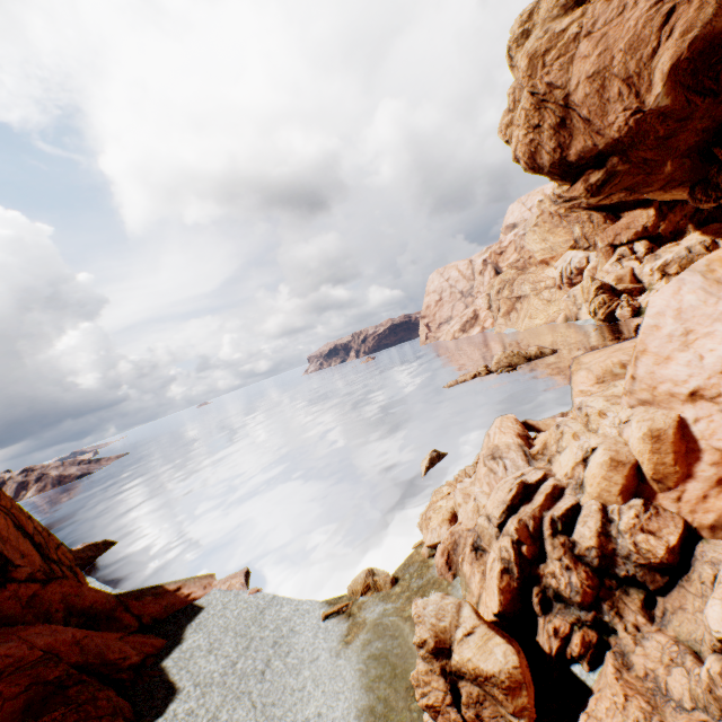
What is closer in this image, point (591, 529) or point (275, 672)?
point (591, 529)

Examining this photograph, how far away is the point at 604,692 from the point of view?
29.6 feet

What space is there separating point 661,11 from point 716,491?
3413cm

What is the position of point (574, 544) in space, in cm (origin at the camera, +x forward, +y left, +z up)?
(1149, -681, -584)

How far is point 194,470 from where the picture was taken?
207ft

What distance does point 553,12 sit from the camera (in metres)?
39.9

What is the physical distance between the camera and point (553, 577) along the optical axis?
11359 mm

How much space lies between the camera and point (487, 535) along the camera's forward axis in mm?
13625

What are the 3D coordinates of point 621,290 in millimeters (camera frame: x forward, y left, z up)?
(60375, -43489, 11792)

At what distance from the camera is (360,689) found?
12102 millimetres

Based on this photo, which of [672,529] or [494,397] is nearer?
[672,529]

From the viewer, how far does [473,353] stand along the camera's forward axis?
7950 cm

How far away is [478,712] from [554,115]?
144 feet

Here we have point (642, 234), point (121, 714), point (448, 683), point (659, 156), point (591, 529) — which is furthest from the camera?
point (642, 234)

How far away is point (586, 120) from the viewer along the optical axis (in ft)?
106

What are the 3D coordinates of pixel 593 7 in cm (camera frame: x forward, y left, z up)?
(3036, -1959, 2974)

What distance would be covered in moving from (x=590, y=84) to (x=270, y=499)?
47.0m

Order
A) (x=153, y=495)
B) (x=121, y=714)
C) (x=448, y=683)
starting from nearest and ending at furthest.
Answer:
(x=448, y=683) < (x=121, y=714) < (x=153, y=495)

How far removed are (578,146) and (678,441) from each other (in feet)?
114

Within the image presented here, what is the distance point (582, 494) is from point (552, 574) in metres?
2.85

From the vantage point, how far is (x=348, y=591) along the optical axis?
18.3 meters

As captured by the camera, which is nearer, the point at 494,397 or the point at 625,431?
the point at 625,431

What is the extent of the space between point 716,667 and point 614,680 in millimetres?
2526
